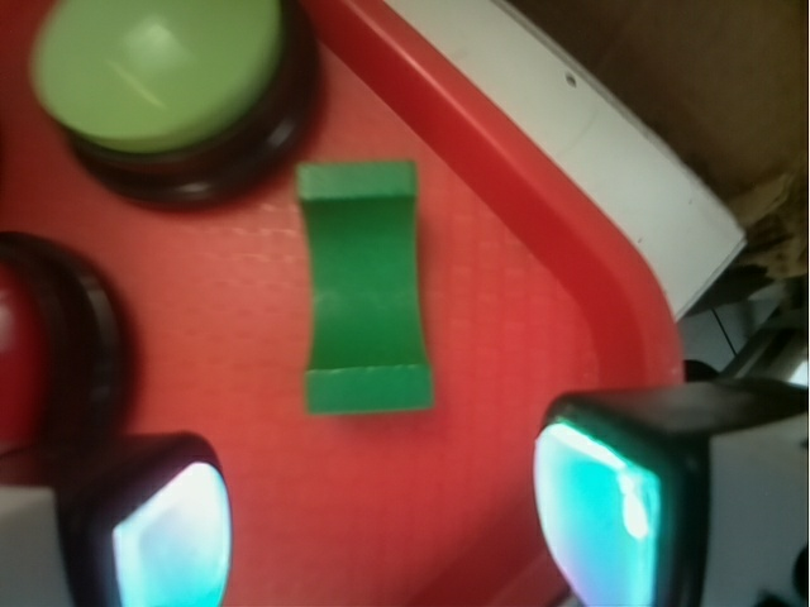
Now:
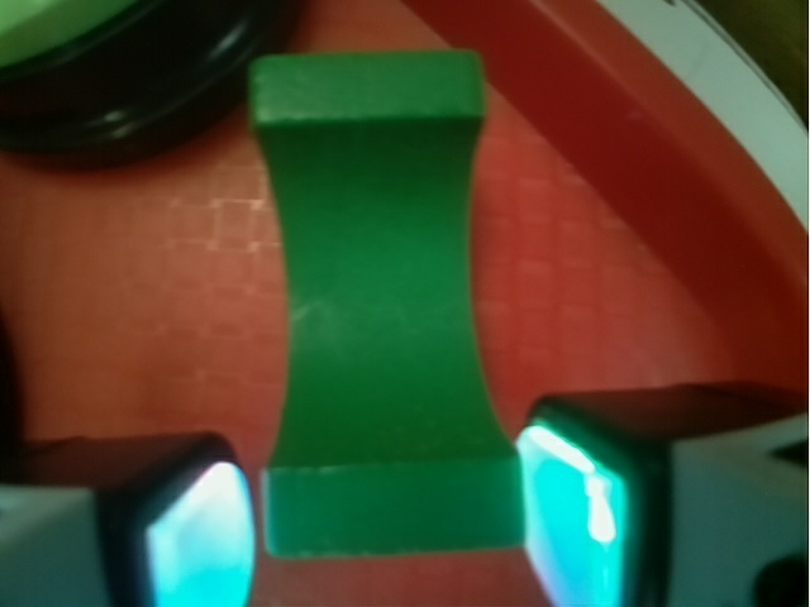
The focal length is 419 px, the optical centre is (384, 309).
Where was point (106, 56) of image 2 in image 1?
[203, 149]
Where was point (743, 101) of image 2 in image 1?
[618, 151]
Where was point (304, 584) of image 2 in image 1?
[320, 462]
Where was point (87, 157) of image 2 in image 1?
[184, 203]
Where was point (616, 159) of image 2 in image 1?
[510, 203]
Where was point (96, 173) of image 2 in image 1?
[186, 212]
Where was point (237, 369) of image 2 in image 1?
[279, 333]
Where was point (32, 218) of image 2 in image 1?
[143, 240]
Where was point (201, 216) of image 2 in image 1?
[255, 240]
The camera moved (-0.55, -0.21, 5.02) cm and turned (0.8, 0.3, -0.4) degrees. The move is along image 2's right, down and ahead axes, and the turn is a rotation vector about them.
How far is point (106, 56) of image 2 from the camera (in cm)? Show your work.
In image 1: (203, 149)
Lens distortion: too large to triangulate
Estimated depth ≈ 6.1 cm
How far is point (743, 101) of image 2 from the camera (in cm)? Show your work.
In image 1: (618, 151)
Lens distortion: too large to triangulate
Estimated depth ≈ 8.9 cm
